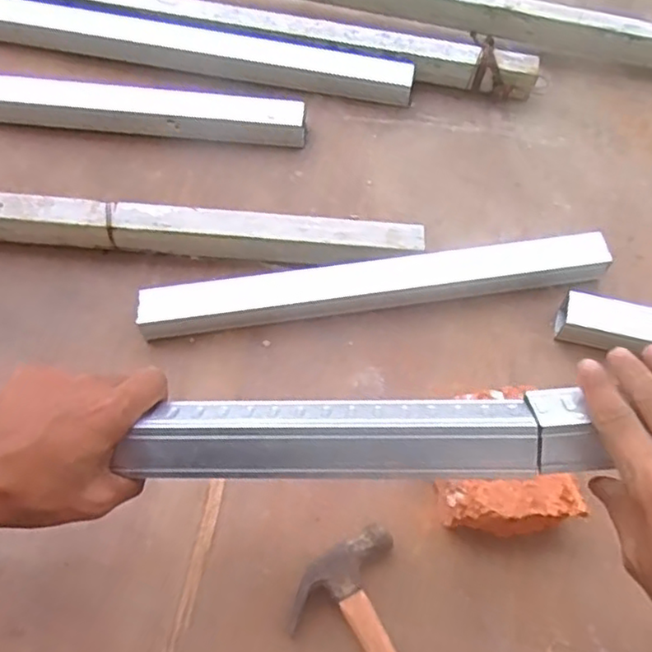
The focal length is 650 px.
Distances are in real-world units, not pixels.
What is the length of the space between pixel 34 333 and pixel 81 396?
29.8 centimetres

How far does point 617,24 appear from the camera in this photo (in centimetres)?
76.5

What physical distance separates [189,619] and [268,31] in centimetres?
62.9

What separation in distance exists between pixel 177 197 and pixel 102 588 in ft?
1.286

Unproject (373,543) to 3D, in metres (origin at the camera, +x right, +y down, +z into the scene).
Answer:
(0.038, 0.173, 0.520)

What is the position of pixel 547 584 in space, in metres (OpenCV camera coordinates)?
(0.177, 0.206, 0.520)

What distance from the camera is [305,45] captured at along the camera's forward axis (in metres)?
0.757

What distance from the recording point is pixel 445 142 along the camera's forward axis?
74.9cm

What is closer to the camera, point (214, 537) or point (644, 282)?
point (214, 537)

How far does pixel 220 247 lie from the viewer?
643 millimetres

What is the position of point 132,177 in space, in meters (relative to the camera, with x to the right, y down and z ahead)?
(-0.210, -0.161, 0.708)

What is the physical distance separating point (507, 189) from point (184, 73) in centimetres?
41.5

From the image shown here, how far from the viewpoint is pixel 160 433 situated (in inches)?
15.30

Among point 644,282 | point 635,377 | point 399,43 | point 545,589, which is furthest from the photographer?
point 399,43

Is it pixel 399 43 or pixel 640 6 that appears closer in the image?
pixel 399 43

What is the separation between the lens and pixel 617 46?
0.769 m

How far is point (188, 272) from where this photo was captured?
2.177 feet

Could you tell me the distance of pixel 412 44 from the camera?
0.756 meters

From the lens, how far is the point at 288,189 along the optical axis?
0.715 metres

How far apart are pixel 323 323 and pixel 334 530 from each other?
195 millimetres

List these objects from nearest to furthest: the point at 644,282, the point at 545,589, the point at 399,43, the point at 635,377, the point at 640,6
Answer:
the point at 635,377 → the point at 545,589 → the point at 644,282 → the point at 399,43 → the point at 640,6

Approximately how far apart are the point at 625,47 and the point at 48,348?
0.722 meters

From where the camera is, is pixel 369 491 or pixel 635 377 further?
pixel 369 491
